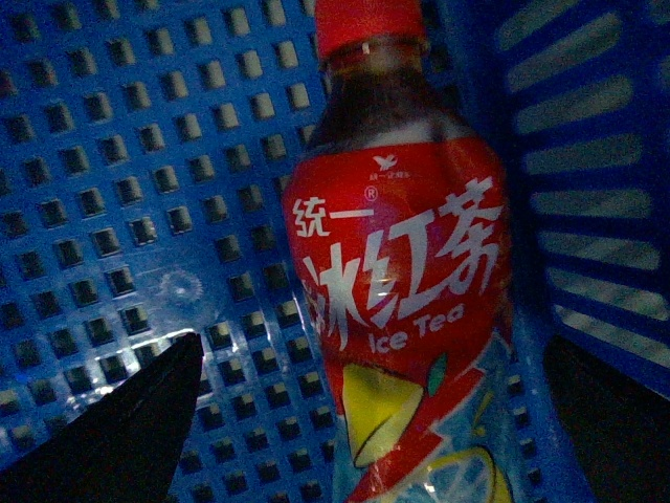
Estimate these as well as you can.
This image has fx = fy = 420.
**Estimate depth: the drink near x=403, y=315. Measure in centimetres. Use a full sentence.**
In camera coordinates, the drink near x=403, y=315 has a depth of 10.2 cm.

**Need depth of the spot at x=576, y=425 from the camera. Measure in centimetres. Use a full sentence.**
The range from the camera to the spot at x=576, y=425 is 8.8 cm.

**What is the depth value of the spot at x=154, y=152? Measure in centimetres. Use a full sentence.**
Looking through the camera, the spot at x=154, y=152 is about 14.8 cm away.

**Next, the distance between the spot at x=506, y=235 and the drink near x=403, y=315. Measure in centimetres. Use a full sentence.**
Between the spot at x=506, y=235 and the drink near x=403, y=315, the distance is 3.5 cm.

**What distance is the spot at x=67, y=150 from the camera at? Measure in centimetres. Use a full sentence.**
From where the picture was taken, the spot at x=67, y=150 is about 14.5 cm away.

